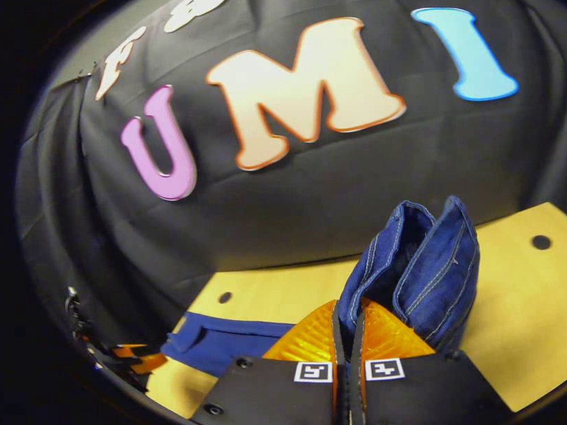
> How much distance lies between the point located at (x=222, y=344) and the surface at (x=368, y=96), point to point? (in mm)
The 3D distance between the point located at (x=222, y=344) and the surface at (x=368, y=96) comes to 634 mm.
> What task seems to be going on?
Handling or folding a blue garment
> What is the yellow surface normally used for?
It's normally used as a tabletop for holding or working on things.
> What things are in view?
Colourful letters, black curtain, blue fabric, yellow table, gripper fingers, part of another gripper
